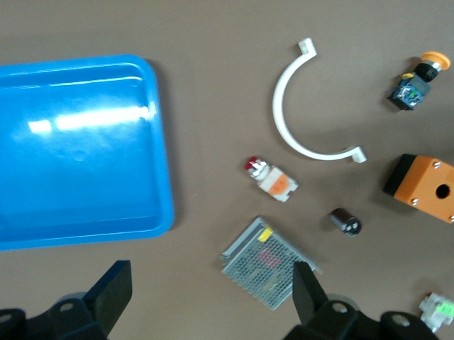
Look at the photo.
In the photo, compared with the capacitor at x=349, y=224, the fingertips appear lower.
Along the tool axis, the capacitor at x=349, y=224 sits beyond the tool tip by 24 centimeters.
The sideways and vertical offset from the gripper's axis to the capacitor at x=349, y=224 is 19 centimeters right and 4 centimeters down.
